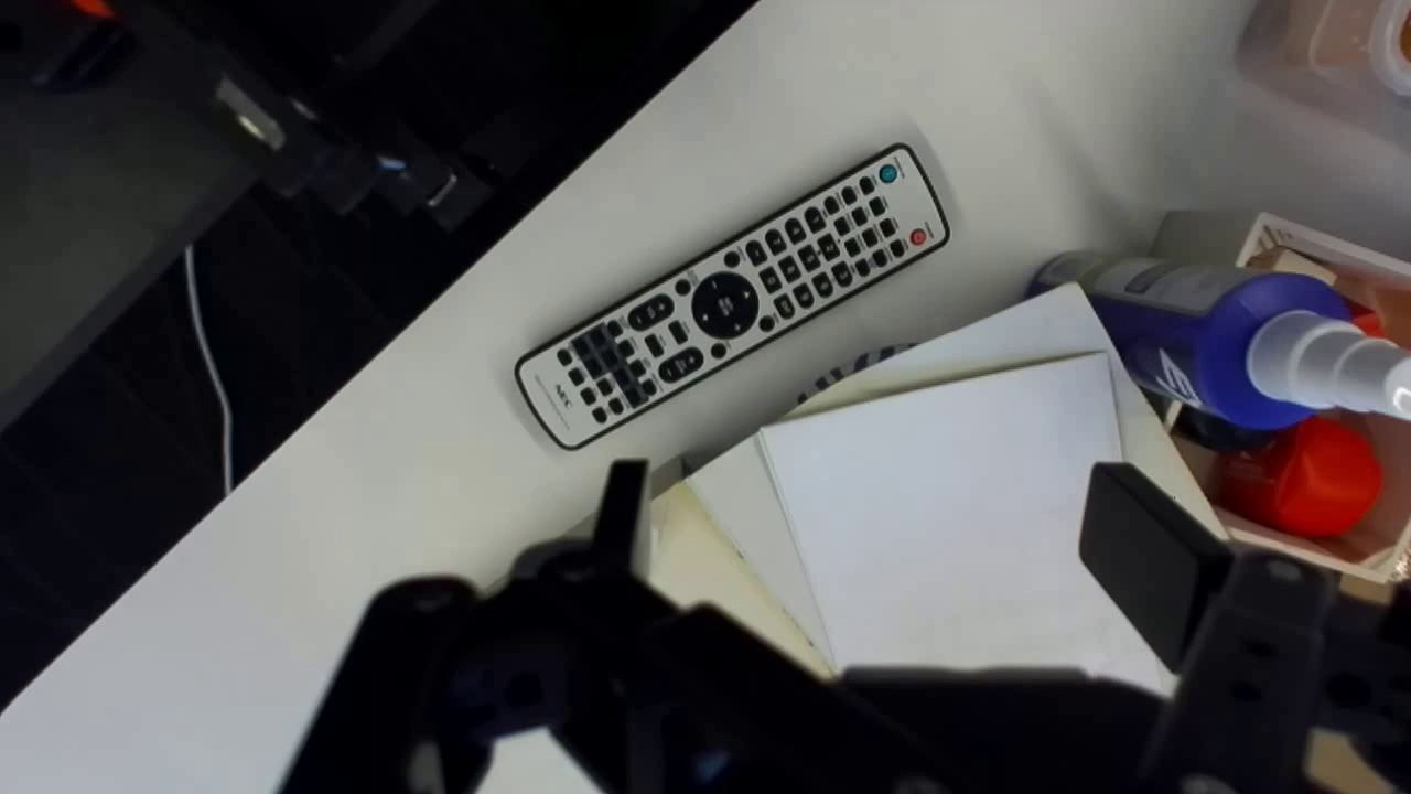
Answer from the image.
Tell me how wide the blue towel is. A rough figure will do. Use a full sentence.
No blue towel in view, so I can't say.
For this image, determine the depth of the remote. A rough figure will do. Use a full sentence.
Along the camera's viewing axis, the remote is 38 cm out.
